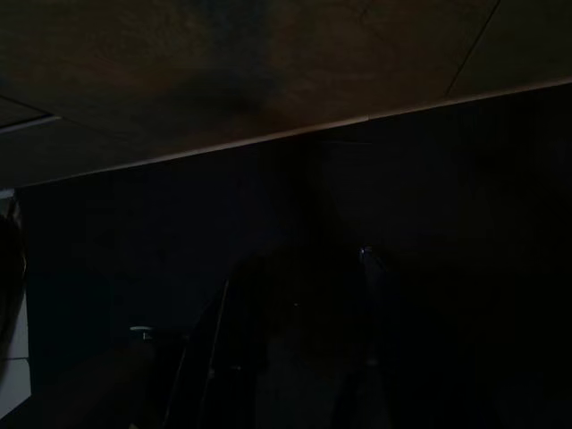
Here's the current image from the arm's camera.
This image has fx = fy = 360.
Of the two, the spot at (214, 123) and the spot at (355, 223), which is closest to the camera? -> the spot at (214, 123)
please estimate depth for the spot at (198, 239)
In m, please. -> approx. 0.798 m
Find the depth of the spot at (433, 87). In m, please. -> approx. 0.535 m
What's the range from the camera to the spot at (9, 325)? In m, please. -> approx. 0.900 m
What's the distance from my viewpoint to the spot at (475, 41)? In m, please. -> approx. 0.406 m
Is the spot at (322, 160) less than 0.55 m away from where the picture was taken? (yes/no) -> no
